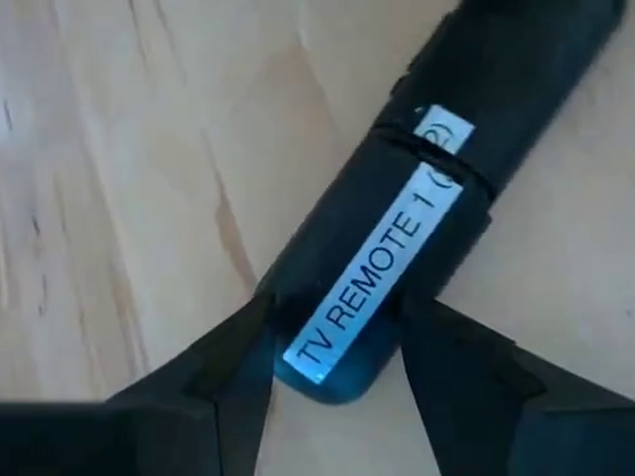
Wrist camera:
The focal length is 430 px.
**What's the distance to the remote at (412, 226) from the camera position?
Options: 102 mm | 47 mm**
102 mm

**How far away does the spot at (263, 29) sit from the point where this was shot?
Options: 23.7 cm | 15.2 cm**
15.2 cm

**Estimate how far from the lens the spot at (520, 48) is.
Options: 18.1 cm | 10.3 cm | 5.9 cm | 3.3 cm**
10.3 cm

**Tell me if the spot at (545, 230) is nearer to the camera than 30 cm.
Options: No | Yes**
Yes

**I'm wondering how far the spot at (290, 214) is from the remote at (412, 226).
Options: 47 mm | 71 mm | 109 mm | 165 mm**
47 mm

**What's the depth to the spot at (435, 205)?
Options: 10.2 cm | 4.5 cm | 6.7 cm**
10.2 cm

